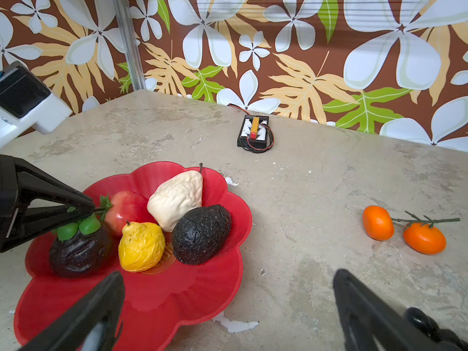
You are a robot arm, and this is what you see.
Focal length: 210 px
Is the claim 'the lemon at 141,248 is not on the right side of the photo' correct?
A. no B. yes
B
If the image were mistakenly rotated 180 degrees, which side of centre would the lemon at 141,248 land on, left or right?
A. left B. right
B
